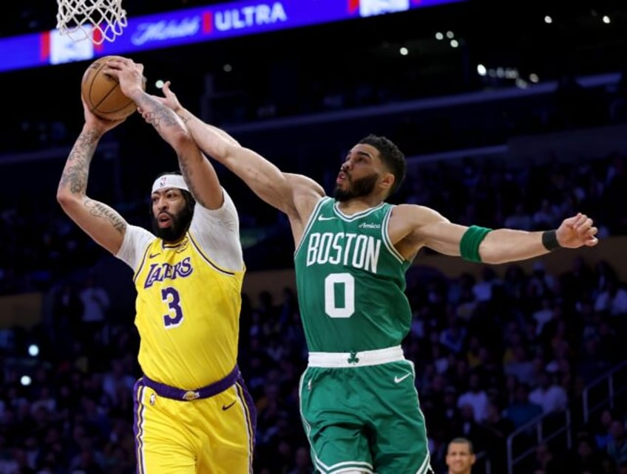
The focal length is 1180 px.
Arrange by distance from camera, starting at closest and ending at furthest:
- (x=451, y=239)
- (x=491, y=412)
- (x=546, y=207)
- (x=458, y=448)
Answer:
1. (x=451, y=239)
2. (x=458, y=448)
3. (x=491, y=412)
4. (x=546, y=207)

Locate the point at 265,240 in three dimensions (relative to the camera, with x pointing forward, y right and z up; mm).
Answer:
(20438, -842, -58)

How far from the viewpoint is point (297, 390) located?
15.4 metres

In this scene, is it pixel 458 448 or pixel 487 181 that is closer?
pixel 458 448

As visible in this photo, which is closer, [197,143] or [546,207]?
[197,143]

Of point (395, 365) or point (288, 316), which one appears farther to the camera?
point (288, 316)

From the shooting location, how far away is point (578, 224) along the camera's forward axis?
523 cm

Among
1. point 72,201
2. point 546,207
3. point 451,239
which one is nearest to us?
point 451,239

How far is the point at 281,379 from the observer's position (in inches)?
623

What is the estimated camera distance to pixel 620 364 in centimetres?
1380

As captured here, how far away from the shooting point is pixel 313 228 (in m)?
6.09

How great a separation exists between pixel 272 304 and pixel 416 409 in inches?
474

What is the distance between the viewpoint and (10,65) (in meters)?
18.0

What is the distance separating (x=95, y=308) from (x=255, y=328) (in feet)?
13.0

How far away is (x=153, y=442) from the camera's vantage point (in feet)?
21.0

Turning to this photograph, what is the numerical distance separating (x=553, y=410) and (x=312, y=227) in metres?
8.02

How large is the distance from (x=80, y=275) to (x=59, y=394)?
4.41m

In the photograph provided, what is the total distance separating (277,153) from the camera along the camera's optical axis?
24.7 metres

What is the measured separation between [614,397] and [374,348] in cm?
887

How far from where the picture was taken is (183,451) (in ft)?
20.9

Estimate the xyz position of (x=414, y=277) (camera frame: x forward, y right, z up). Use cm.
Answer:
(1783, 153, -61)

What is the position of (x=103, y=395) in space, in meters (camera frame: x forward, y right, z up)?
(17.42, -3.11, -2.35)

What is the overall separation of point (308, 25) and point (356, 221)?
10567mm
